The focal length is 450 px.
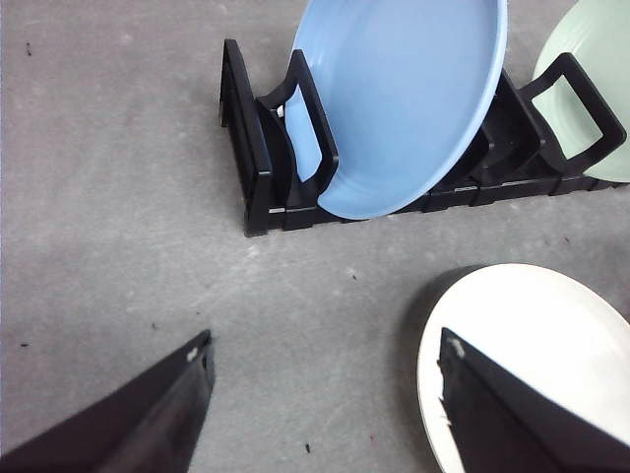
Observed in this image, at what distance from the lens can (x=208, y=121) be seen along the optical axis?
38.5 centimetres

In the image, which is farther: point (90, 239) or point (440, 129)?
point (90, 239)

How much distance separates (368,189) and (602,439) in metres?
0.260

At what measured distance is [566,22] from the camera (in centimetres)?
44.8

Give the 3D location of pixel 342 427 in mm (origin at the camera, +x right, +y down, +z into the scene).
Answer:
(9, 125, 293)

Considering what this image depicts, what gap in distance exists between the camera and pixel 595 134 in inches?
16.52

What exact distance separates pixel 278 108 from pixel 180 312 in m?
0.187

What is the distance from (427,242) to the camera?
1.253 feet

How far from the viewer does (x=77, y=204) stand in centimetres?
32.0

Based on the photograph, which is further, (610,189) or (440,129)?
(610,189)

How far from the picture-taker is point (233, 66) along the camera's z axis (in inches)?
12.53

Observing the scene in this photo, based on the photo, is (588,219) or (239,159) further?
(588,219)

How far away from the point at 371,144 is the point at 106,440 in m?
0.288

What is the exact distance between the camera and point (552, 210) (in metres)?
0.436

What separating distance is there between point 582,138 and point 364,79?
0.237m

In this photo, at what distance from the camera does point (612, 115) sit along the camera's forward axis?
39.6 centimetres

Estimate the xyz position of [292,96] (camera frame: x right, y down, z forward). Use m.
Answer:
(-0.029, -0.114, 0.365)

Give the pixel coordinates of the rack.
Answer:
(261, 148)
